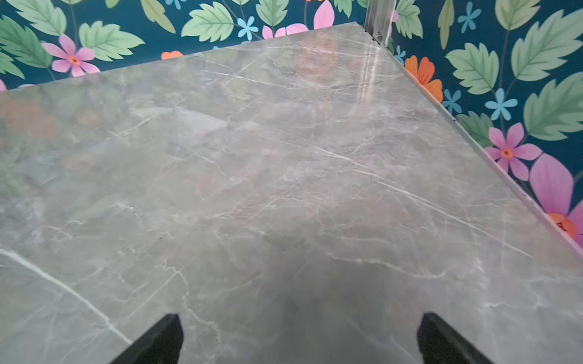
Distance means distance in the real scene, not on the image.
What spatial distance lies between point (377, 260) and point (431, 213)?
6.4 centimetres

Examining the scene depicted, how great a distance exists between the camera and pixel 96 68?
0.358m

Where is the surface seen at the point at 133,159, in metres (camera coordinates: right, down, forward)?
(-0.162, -0.022, 0.253)

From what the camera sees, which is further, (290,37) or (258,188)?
(290,37)

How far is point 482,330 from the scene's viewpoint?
0.154 metres

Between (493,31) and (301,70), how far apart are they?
8.61 inches

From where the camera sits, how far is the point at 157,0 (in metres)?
0.326

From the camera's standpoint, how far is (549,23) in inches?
8.88

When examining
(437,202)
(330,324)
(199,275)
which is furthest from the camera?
(437,202)

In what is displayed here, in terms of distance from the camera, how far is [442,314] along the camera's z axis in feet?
0.525

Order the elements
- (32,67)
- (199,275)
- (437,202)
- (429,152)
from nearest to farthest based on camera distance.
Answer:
(199,275), (437,202), (429,152), (32,67)

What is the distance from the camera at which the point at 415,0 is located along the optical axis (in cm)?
36.0

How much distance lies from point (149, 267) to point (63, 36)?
33.6cm

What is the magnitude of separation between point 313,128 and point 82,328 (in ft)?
0.805

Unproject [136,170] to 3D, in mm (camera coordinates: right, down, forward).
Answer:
(-154, -11, 244)

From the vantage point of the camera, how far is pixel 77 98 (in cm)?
32.3

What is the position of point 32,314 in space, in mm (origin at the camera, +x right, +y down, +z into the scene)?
(-183, 87, 171)

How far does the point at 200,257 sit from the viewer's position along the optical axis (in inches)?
7.45

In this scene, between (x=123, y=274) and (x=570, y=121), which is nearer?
(x=123, y=274)

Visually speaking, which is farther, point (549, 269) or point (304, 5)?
point (304, 5)

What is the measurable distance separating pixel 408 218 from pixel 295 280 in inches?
4.10

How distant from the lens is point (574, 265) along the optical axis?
0.573 ft

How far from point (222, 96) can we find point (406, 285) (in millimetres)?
275
